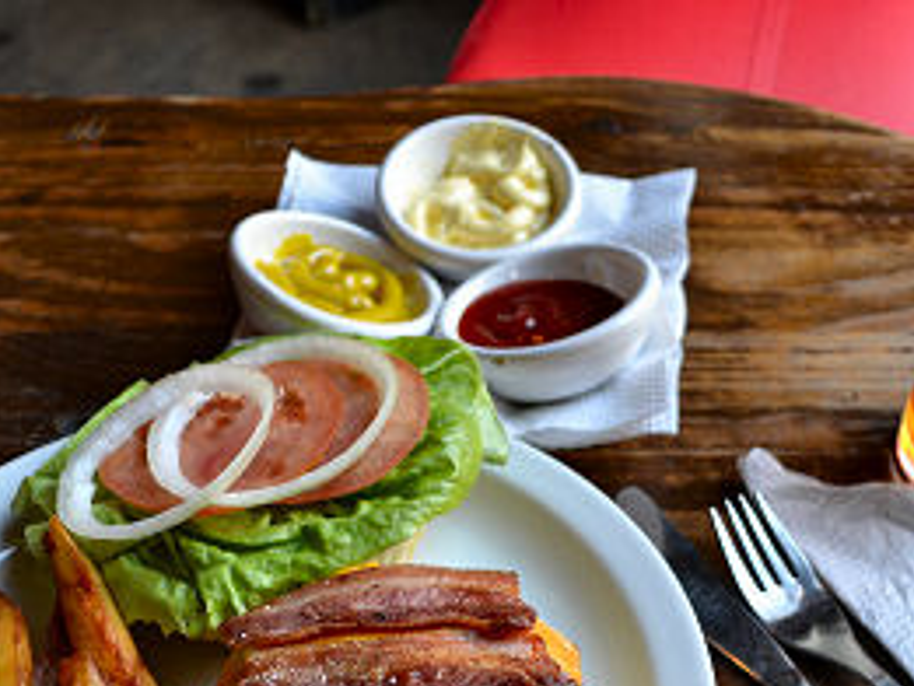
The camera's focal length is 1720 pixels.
Prompt: Give me a length estimate for the green lettuce. No need to be exact.
Response: 14 centimetres

Prompt: The green lettuce is how far from the camera? No need to be exact.
Response: 48 centimetres

